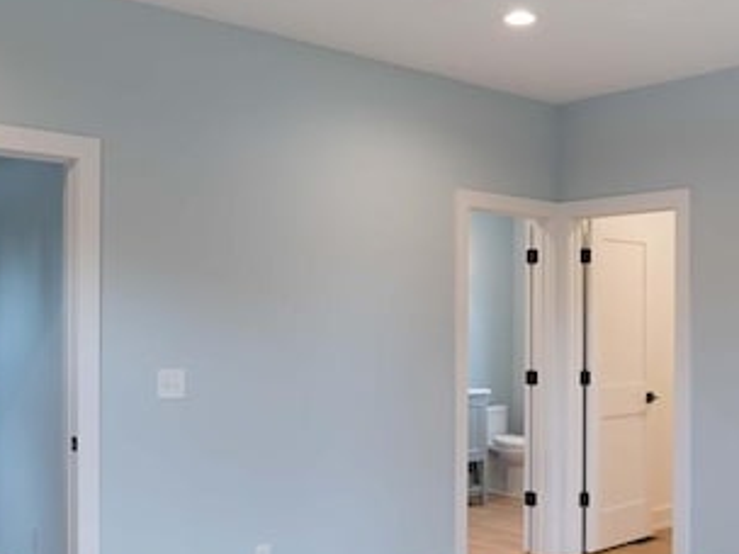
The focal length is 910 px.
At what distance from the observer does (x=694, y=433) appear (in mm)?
4794

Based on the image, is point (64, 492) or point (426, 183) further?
point (426, 183)

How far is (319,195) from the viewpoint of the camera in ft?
14.5

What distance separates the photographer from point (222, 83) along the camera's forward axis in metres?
4.08

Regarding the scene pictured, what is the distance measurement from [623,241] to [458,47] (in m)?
1.99

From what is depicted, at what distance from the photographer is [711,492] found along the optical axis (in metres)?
4.72

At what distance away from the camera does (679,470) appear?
4858 mm

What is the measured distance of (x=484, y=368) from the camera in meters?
7.84

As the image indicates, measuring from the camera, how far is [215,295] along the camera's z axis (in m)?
4.01

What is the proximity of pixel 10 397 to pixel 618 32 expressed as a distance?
3.57 meters

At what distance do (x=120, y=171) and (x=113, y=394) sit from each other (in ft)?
2.98

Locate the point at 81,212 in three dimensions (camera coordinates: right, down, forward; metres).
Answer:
(-1.13, -0.25, 3.63)

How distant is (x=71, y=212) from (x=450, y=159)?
2.13 meters

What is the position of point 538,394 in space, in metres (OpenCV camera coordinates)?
(1.03, 0.72, 5.45)

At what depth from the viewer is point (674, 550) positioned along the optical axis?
481cm

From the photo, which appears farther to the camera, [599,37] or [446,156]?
[446,156]

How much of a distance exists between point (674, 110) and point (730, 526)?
224cm

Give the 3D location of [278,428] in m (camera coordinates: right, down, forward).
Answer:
(-0.42, 0.71, 4.18)

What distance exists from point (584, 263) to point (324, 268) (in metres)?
1.89

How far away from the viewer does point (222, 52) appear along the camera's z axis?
410 centimetres

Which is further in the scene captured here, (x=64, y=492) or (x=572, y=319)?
(x=572, y=319)
